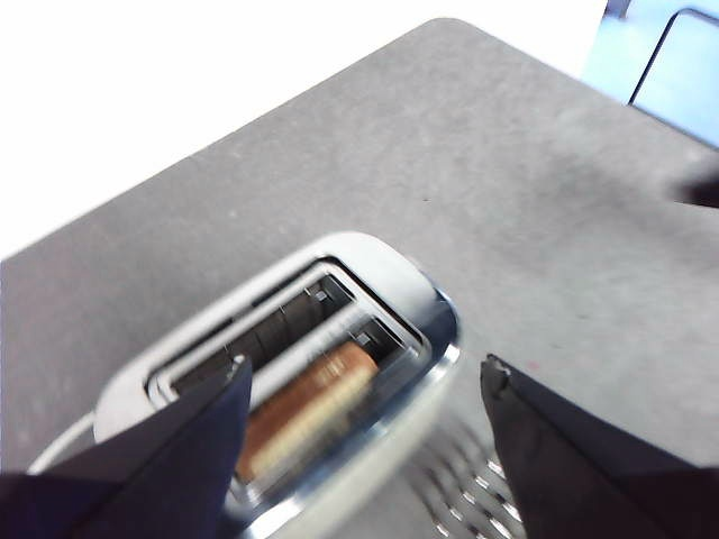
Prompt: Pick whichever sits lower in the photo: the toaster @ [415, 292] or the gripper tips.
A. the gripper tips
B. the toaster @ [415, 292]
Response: A

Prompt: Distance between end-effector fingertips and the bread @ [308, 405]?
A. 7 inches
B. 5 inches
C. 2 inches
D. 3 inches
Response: A

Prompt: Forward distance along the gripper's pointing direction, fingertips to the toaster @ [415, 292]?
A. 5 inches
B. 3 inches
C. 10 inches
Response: C

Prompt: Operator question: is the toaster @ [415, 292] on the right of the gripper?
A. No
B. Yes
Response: B

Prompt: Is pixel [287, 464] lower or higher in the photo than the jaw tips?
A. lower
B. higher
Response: A

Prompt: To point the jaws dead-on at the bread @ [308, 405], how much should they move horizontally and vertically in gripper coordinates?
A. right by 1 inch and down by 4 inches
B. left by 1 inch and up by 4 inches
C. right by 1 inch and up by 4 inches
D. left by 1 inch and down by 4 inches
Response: D

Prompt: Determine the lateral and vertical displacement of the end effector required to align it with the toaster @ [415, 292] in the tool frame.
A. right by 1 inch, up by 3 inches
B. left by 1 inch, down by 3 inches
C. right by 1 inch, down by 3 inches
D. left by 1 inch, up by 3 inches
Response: C

